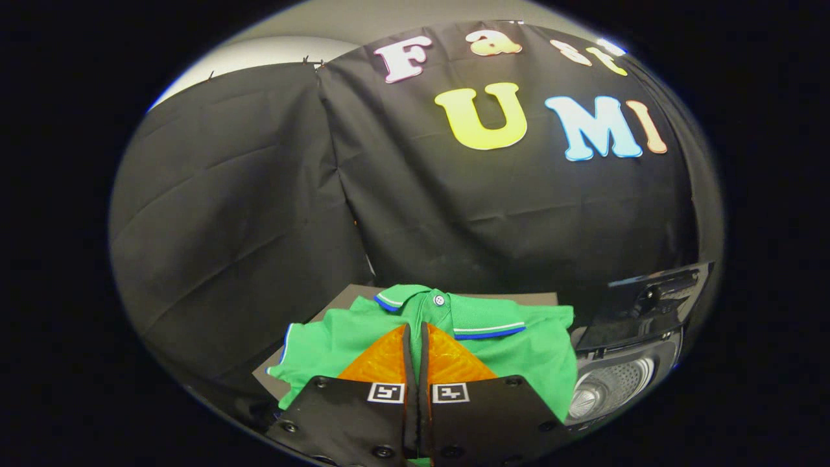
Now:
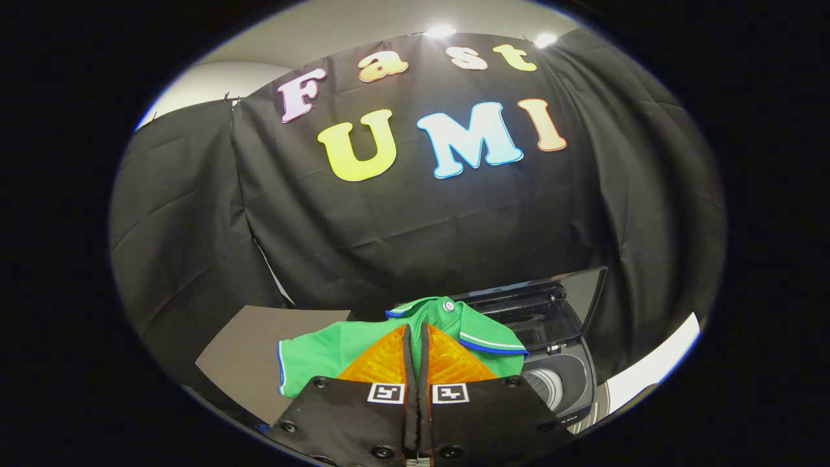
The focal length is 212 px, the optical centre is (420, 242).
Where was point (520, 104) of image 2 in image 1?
[628, 103]
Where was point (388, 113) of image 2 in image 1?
[514, 86]
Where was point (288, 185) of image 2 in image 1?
[398, 146]
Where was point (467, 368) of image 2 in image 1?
on the gripper
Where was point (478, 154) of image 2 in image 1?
[606, 143]
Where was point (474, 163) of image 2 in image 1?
[603, 151]
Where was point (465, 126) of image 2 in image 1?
[592, 114]
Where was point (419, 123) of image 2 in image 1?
[547, 102]
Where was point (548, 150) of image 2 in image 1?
[656, 152]
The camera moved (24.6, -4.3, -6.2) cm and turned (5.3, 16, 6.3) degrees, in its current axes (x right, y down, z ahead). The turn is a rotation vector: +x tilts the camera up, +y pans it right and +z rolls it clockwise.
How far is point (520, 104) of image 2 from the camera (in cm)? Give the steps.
Same point in image 1: (628, 103)
Lens distortion: too large to triangulate
Estimated depth ≈ 63.4 cm
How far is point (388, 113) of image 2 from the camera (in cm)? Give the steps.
Same point in image 1: (514, 86)
Lens distortion: too large to triangulate
Estimated depth ≈ 71.5 cm
